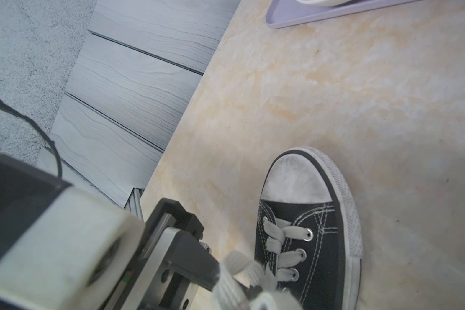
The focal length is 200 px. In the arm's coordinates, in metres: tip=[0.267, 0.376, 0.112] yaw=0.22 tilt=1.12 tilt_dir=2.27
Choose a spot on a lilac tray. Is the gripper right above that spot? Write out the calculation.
Lilac tray: at (288, 13)
Spot straight below the gripper: (248, 288)
Error right in the picture ≈ 0.004 m
Error up in the picture ≈ 0.339 m
Picture right, in the arm's axes = (cos(yaw), sin(yaw)) = (cos(0.22), sin(0.22)) = (0.976, 0.218)
Picture up, in the arm's axes = (-sin(yaw), cos(yaw)) = (-0.218, 0.976)
Move = error right * picture right + error up * picture up = 0.004 * (0.976, 0.218) + 0.339 * (-0.218, 0.976) = (-0.070, 0.332) m
Goal = tip + move = (0.267, 0.376) + (-0.070, 0.332) = (0.197, 0.708) m
Length of the move = sqrt((-0.070)^2 + 0.332^2) = 0.339 m
Lined up (within 0.02 m)? 0.339 >= 0.02, so no
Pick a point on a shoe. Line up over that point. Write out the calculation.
Shoe: at (308, 247)
Spot straight below the gripper: (248, 288)
Error right in the picture ≈ -0.001 m
Error up in the picture ≈ 0.025 m
Picture right, in the arm's axes = (cos(yaw), sin(yaw)) = (cos(0.22), sin(0.22)) = (0.976, 0.218)
Picture up, in the arm's axes = (-sin(yaw), cos(yaw)) = (-0.218, 0.976)
Move = error right * picture right + error up * picture up = -0.001 * (0.976, 0.218) + 0.025 * (-0.218, 0.976) = (-0.006, 0.024) m
Goal = tip + move = (0.267, 0.376) + (-0.006, 0.024) = (0.261, 0.400) m
Length of the move = sqrt((-0.006)^2 + 0.024^2) = 0.025 m
Lined up already (within 0.02 m)? 0.025 >= 0.02, so no
